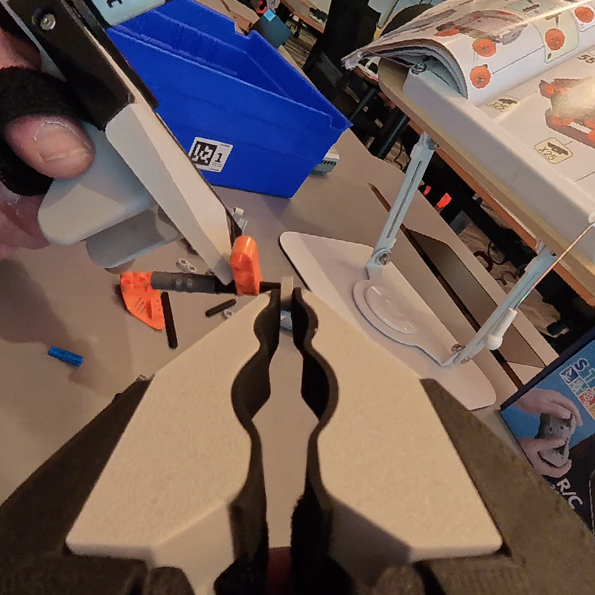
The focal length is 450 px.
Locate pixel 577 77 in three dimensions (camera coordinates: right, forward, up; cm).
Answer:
(19.8, 34.0, 15.3)

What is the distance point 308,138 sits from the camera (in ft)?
1.530

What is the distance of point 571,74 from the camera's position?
34.3 cm

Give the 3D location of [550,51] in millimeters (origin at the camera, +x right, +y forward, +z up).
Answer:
(183, 350, 176)

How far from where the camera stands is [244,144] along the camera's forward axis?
434mm

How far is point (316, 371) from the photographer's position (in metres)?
0.102

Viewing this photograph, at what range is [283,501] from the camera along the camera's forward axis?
228 mm

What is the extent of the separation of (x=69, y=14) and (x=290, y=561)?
0.748 feet

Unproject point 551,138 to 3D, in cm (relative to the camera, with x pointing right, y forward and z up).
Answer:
(16.7, 31.2, 10.2)

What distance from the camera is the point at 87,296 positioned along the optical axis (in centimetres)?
26.5

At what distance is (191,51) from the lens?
54.8 centimetres

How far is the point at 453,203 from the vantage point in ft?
8.617

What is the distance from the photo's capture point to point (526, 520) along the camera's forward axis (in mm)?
65
